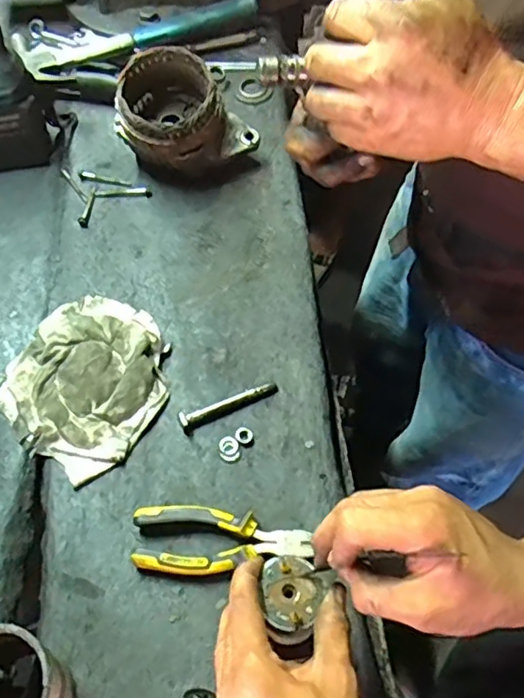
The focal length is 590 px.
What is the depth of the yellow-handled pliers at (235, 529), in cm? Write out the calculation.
Edges: (130, 553), (314, 553)
Physical span parallel to the image plane ≈ 15.5 cm
Span in the image = 314 − 130 = 184 px
Depth = focal length × physical span / span in the image = 590 × 15.5 / 184 = 49.7 cm
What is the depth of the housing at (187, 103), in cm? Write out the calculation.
Edges: (134, 54), (220, 167)
Physical span parallel to the image plane ≈ 16.6 cm
Span in the image = √((220 − 134)² + (167 − 54)²) = 142 px
Depth = focal length × physical span / span in the image = 590 × 16.6 / 142 = 69.0 cm
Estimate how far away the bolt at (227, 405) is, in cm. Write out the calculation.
Edges: (180, 427), (272, 383)
Physical span parallel to the image plane ≈ 9.8 cm
Span in the image = √((272 − 180)² + (427 − 383)²) = 102 px
Depth = focal length × physical span / span in the image = 590 × 9.8 / 102 = 56.7 cm
